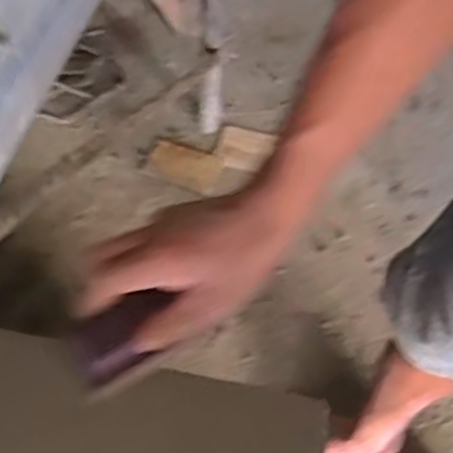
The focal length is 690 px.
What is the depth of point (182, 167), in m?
1.52
